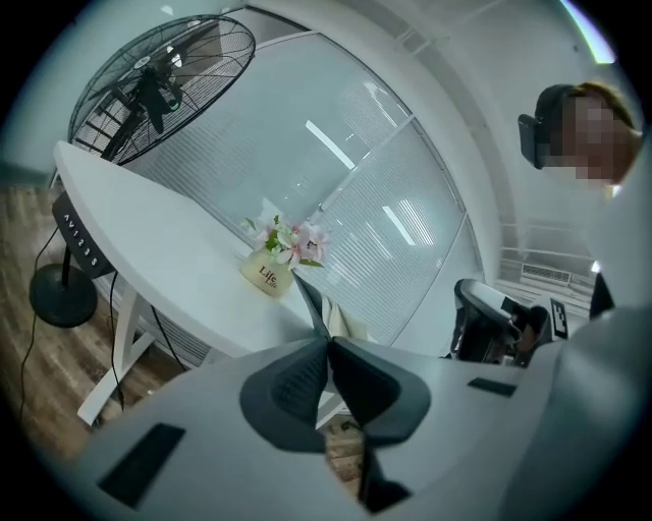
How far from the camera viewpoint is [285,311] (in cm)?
29.7

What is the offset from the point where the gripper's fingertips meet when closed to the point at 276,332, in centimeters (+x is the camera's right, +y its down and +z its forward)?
(-8.0, 4.8, 9.1)

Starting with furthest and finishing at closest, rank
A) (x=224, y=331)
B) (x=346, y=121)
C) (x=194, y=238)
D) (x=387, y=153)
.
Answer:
(x=387, y=153)
(x=346, y=121)
(x=194, y=238)
(x=224, y=331)

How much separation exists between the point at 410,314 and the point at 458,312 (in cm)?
113.5

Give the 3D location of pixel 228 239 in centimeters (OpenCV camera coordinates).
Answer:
(-34.6, -7.6, 48.4)

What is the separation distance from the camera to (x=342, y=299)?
890 mm

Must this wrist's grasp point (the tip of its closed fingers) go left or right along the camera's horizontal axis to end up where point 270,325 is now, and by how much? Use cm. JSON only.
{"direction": "left", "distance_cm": 9.1}

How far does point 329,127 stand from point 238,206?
65.5 centimetres

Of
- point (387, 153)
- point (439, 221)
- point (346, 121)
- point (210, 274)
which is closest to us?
point (210, 274)

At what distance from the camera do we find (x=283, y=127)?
62.5 cm

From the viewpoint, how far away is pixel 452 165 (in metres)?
1.100

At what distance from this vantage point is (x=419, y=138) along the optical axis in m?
0.947

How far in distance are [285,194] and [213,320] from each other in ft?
2.267

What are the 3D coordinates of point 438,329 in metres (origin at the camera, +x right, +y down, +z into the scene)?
(1.184, 0.724, 1.346)

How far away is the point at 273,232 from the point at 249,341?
202 millimetres

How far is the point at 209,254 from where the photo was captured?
254mm

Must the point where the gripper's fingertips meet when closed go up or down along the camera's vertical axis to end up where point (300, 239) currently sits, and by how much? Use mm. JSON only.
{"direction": "up", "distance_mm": 93}

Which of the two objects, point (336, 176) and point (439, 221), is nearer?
point (336, 176)

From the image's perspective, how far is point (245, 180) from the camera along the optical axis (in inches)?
24.45

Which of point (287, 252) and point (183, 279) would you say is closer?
point (183, 279)

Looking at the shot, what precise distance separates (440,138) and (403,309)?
1593 millimetres

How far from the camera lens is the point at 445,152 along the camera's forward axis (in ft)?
3.425

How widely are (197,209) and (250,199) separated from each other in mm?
240

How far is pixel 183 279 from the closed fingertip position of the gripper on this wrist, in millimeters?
178

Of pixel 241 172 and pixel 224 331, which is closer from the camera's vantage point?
pixel 224 331

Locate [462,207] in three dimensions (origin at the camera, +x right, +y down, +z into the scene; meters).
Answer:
(1.395, -0.563, 1.240)

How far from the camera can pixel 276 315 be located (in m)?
0.251
